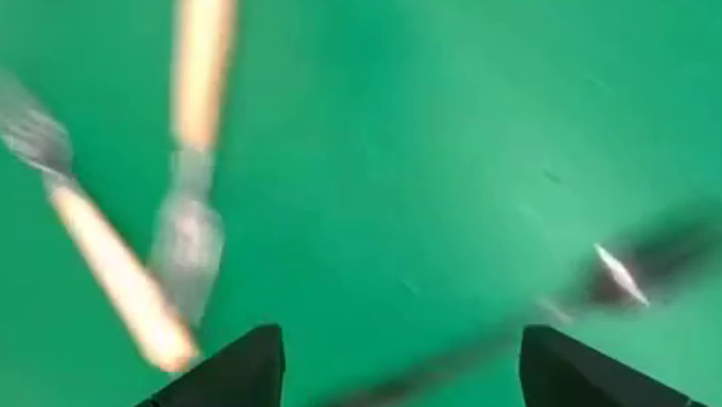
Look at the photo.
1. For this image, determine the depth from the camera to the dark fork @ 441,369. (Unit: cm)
Roughly 27.2 cm from the viewpoint.
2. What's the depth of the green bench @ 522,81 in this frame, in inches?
The camera is 12.0 in from the green bench @ 522,81.
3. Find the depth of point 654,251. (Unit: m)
Looks like 0.270 m.
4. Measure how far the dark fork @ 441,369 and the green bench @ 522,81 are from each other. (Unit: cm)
Close to 14.7 cm.
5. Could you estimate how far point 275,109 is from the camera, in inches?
The camera is 12.8 in from point 275,109.
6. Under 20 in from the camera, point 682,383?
yes
